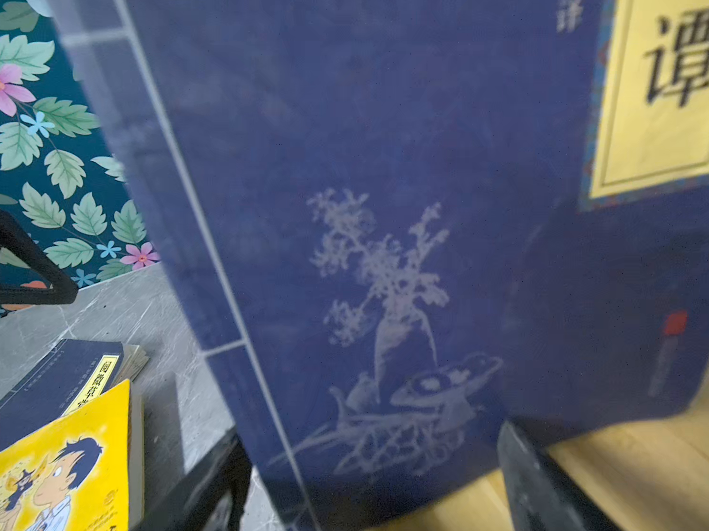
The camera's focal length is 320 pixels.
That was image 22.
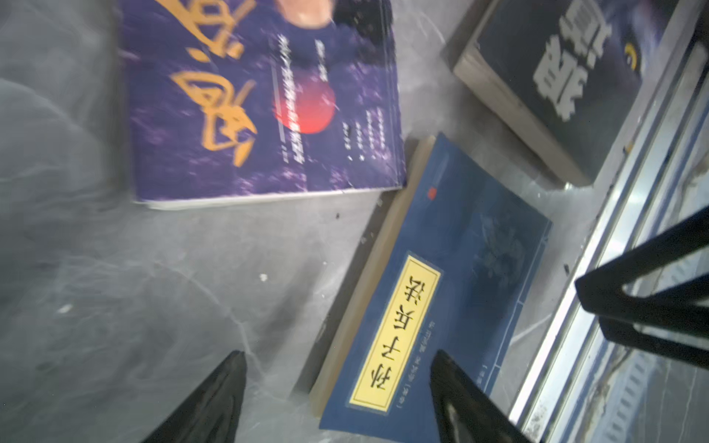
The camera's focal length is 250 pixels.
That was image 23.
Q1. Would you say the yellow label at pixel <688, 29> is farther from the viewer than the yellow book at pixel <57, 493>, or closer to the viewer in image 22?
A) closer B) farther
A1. A

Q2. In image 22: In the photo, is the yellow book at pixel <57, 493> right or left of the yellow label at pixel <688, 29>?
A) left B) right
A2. A

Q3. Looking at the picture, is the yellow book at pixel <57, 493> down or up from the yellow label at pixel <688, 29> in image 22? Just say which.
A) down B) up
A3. A

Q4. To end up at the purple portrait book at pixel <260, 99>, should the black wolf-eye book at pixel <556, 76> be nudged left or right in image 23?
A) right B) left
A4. B

